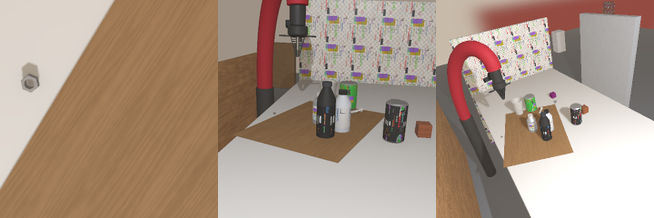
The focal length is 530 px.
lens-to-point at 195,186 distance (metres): 0.349
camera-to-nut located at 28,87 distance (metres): 0.335
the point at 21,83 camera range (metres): 0.337
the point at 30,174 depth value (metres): 0.355
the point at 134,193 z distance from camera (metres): 0.354
